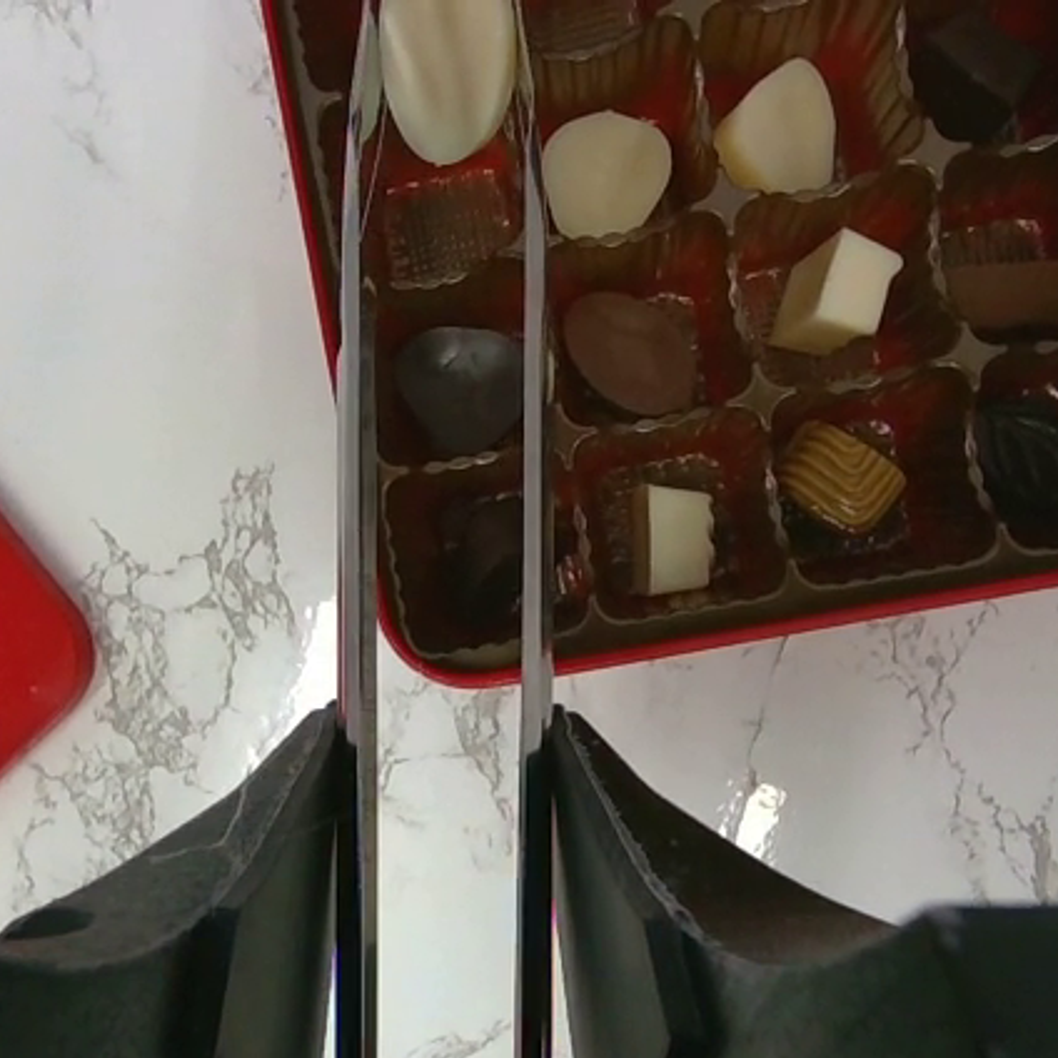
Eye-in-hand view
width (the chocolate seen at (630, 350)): 25 mm
